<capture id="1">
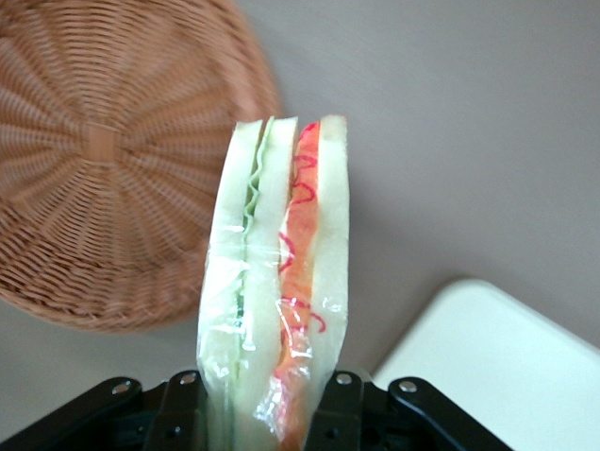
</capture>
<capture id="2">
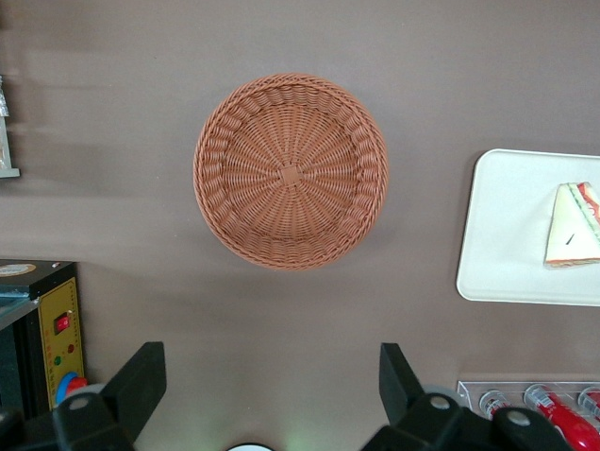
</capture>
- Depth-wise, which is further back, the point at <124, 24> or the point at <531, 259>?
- Of the point at <124, 24> and the point at <531, 259>, the one sitting further away is the point at <531, 259>.
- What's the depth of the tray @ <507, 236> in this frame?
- From where the picture was taken, the tray @ <507, 236> is about 24.9 inches away.
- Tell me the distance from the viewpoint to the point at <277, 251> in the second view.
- The point at <277, 251> in the second view lies at roughly 23.5 inches from the camera.
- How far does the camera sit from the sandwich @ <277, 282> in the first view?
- The sandwich @ <277, 282> in the first view lies at roughly 4.5 inches from the camera.
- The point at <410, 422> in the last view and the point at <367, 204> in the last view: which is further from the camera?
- Comparing how far the point at <410, 422> in the last view and the point at <367, 204> in the last view are from the camera, the farther is the point at <367, 204> in the last view.
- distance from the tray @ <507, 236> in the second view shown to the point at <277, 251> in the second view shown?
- From the tray @ <507, 236> in the second view shown to the point at <277, 251> in the second view shown it is 15.9 inches.
